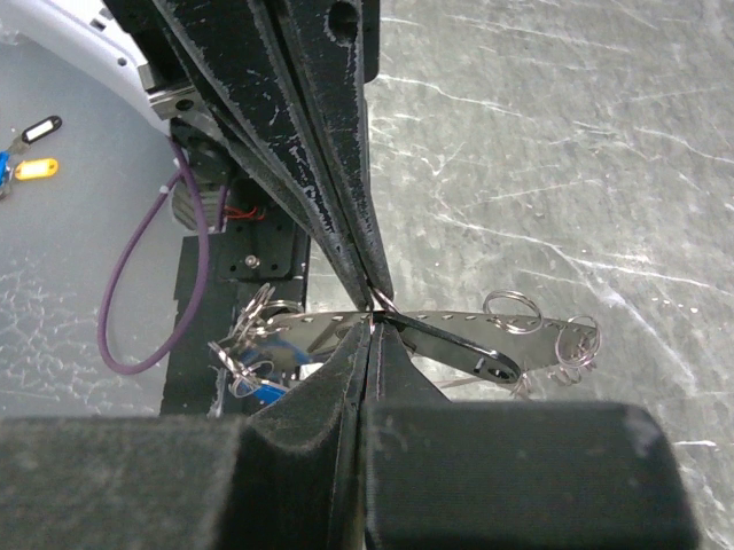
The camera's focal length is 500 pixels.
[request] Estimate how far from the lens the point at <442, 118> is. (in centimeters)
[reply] 49.3 cm or so.
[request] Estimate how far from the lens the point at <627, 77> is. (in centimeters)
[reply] 46.8 cm or so.
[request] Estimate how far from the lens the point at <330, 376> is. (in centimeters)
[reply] 9.9 cm or so.
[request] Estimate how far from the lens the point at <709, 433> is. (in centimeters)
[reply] 34.7 cm or so.
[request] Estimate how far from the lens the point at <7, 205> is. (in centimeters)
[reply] 56.1 cm or so.
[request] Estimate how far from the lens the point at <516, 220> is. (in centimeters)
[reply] 43.8 cm or so.
